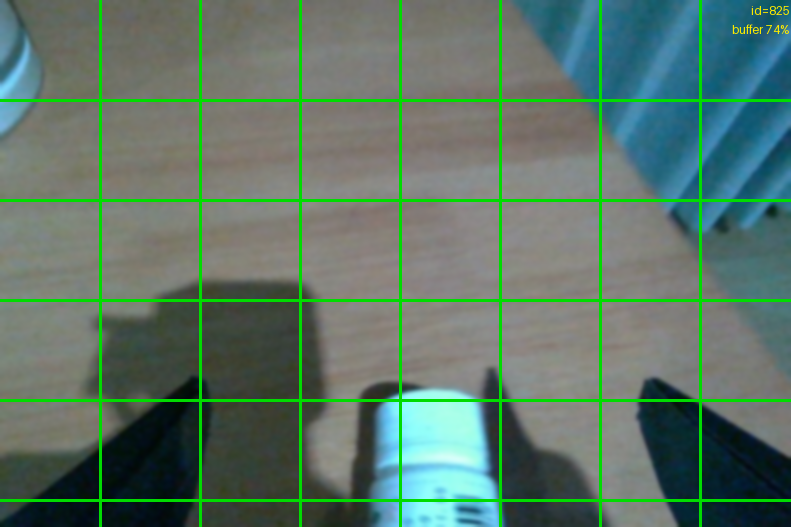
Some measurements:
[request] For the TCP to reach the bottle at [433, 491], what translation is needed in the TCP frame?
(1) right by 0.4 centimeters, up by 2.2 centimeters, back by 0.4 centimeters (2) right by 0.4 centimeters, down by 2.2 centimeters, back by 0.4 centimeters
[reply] (2)
